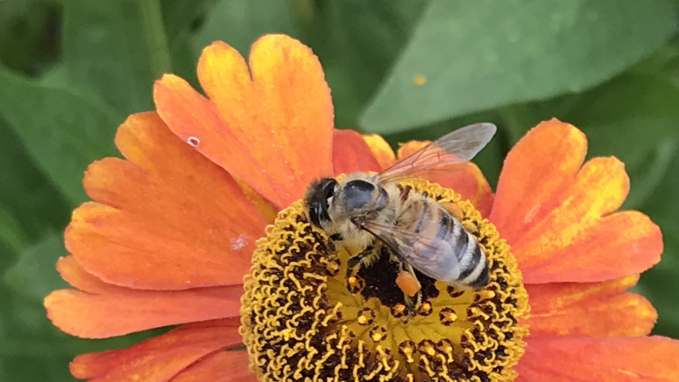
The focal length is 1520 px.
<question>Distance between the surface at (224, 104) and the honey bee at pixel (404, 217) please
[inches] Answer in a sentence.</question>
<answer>The surface at (224, 104) and the honey bee at pixel (404, 217) are 0.6 in apart.</answer>
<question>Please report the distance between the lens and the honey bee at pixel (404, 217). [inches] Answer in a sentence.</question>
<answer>The honey bee at pixel (404, 217) sits 4.2 in from the camera.</answer>
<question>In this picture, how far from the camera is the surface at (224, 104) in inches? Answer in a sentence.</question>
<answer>The z-distance from the camera to the surface at (224, 104) is 4.3 in.</answer>
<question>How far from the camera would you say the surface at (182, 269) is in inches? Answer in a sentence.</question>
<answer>The surface at (182, 269) appears at a camera distance of 4.3 in.</answer>
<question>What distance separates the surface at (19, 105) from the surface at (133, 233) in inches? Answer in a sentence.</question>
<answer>A string stretched from the surface at (19, 105) to the surface at (133, 233) would measure 0.9 in.</answer>
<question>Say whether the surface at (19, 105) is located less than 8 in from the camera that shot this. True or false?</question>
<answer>True.</answer>
